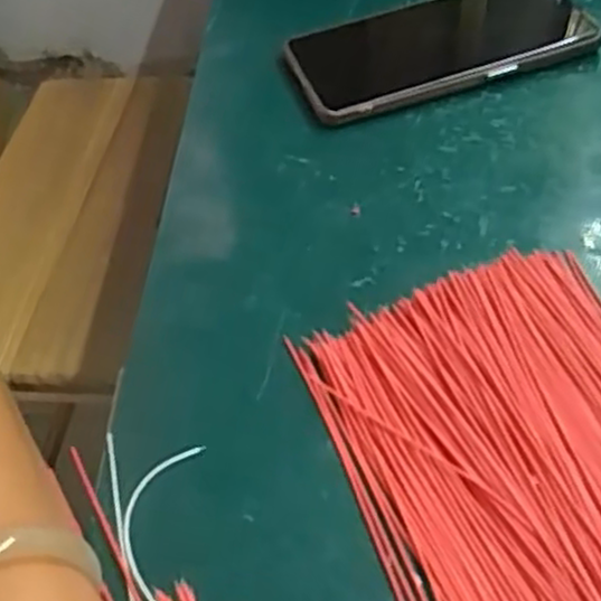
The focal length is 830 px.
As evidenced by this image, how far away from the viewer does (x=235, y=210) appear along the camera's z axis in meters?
0.390

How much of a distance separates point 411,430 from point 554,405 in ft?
0.173

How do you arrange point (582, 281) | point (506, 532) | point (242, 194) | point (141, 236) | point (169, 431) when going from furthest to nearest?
point (141, 236)
point (242, 194)
point (582, 281)
point (169, 431)
point (506, 532)

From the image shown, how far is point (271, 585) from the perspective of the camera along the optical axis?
281 mm

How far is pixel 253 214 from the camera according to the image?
0.389 meters

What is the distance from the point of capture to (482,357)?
32.0 cm

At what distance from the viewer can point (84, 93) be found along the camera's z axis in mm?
789

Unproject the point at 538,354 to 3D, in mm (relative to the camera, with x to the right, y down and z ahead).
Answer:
(91, 20, 320)

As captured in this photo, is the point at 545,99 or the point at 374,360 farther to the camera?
the point at 545,99

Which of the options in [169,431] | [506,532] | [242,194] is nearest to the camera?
[506,532]

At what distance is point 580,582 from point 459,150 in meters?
0.217

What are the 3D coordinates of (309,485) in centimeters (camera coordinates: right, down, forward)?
(0.3, 6.6, 30.3)

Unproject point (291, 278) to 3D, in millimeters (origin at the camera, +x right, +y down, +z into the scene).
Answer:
(-4, -10, 363)

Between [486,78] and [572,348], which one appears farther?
[486,78]

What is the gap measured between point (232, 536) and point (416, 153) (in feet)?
0.685

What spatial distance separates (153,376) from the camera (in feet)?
1.090

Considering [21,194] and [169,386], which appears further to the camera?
[21,194]

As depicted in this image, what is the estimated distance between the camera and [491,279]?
342 mm

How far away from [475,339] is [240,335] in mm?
95

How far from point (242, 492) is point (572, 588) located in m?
0.113

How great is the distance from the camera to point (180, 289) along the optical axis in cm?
36.2

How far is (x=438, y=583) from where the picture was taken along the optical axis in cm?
28.0

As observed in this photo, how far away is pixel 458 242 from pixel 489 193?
0.113 feet
